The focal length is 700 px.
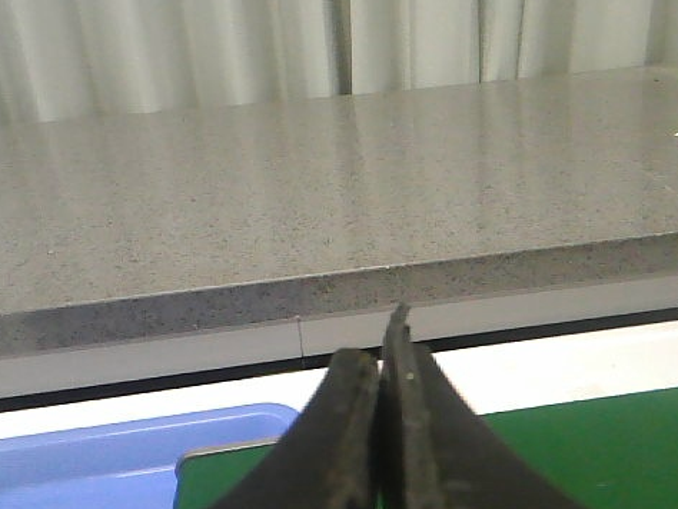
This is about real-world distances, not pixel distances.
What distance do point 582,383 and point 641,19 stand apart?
832 millimetres

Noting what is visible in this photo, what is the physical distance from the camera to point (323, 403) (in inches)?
3.86

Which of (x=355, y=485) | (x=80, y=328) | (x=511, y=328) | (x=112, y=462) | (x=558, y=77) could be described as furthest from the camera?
(x=558, y=77)

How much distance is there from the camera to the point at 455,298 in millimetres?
611

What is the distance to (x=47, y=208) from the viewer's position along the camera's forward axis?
0.801 metres

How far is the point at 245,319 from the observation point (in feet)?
1.984

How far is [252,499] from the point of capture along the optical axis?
0.245ft

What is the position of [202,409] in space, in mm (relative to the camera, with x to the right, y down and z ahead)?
(-113, 128, 595)

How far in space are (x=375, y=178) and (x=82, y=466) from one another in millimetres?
424

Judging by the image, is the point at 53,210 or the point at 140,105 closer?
the point at 53,210

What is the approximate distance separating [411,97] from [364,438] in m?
1.088

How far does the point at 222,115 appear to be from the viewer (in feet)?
3.720

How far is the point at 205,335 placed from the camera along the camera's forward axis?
2.004ft

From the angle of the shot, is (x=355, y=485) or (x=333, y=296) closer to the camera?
(x=355, y=485)

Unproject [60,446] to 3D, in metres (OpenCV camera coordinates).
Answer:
(-0.199, 0.138, 0.526)

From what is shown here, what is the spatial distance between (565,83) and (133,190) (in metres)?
0.702

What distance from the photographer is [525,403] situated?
560 millimetres

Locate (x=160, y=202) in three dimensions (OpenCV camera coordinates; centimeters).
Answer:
(-19.5, -5.8, 78.5)

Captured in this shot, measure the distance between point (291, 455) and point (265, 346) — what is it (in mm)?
544

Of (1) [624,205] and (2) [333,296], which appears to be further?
(1) [624,205]

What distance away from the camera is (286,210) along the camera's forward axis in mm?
730

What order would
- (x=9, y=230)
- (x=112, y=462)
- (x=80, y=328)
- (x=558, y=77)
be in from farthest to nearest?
(x=558, y=77) → (x=9, y=230) → (x=80, y=328) → (x=112, y=462)

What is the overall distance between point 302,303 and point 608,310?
282mm
